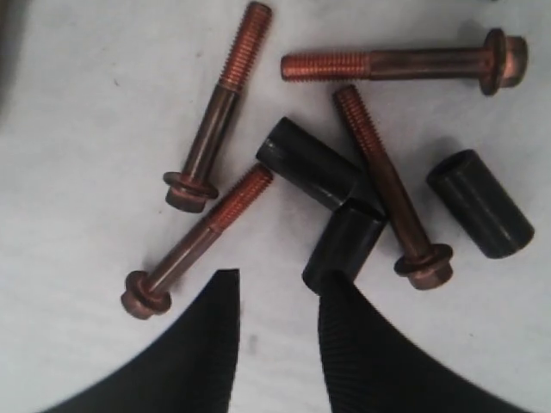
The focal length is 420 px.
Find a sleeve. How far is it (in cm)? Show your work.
Position in the image: (344, 245)
Edge pixels: (316, 294), (368, 204)
Apparent size = sqrt((368 - 316)**2 + (294 - 204)**2) = 104 px
True size ~ 3.4 cm
Distance from the camera = focal length * true size / apparent size = 420 * 3.4 / 104 = 13.7 cm
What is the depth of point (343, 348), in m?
0.09
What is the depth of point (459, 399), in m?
0.06
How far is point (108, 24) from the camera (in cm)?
15.4
